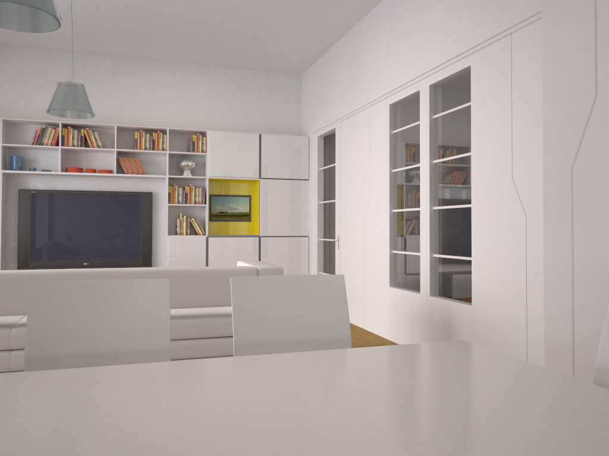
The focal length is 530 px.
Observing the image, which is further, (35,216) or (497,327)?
(35,216)

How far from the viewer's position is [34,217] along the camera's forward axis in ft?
22.4

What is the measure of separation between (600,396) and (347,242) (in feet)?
16.7

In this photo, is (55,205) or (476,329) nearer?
(476,329)

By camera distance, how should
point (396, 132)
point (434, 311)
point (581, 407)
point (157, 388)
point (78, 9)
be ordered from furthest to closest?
point (78, 9) → point (396, 132) → point (434, 311) → point (157, 388) → point (581, 407)

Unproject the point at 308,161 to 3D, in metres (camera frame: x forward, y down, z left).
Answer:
(7.75, -0.82, -0.06)

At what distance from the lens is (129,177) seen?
284 inches

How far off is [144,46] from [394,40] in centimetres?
345

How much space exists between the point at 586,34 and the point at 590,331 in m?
1.57

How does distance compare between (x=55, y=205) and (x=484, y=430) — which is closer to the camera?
(x=484, y=430)

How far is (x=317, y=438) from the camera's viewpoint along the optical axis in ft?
3.26

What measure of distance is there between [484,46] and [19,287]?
11.6 ft

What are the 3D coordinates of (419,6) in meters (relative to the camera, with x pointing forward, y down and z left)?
(4.77, -1.91, -1.04)

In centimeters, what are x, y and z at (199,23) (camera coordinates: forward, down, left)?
(613, -225, 122)

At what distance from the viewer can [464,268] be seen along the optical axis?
4160 mm

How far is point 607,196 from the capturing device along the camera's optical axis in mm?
2662

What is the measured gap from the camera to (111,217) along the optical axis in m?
7.11

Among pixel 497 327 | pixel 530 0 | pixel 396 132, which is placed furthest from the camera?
pixel 396 132

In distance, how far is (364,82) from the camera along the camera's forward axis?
5.90m

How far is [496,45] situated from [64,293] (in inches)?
129

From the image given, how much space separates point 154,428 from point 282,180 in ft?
21.8

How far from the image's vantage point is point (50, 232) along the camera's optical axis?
6.88 metres
